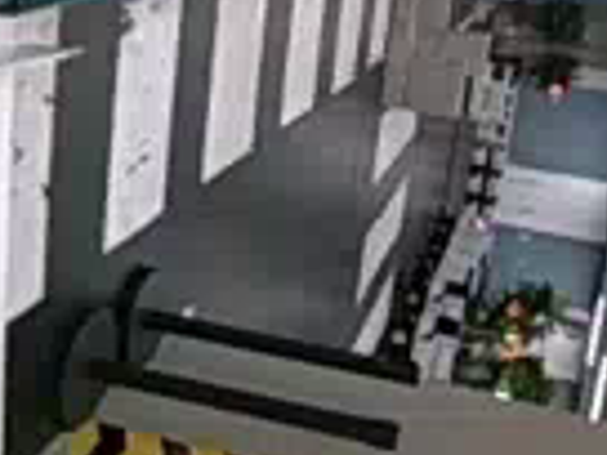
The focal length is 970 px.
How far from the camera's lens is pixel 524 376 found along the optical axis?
33.514 feet

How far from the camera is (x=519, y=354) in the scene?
33.884 ft

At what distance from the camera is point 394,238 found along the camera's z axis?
853.3 cm

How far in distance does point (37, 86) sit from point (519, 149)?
34.664 feet

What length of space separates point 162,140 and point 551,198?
9.860 m

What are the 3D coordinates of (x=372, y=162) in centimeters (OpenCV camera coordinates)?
(48.5, -46.1, 670.2)

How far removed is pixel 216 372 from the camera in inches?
130.49

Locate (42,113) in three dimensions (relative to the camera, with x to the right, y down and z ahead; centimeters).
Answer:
(-59.6, -26.5, 222.8)

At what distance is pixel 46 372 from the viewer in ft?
8.389

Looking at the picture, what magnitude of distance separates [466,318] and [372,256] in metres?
3.572

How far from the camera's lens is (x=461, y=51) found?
25.582 feet

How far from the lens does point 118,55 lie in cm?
253.4

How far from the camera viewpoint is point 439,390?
324.2cm

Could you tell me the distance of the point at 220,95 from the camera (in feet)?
11.165

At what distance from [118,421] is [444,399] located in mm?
1034

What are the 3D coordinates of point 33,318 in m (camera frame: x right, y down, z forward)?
(-0.651, 0.215, 2.418)
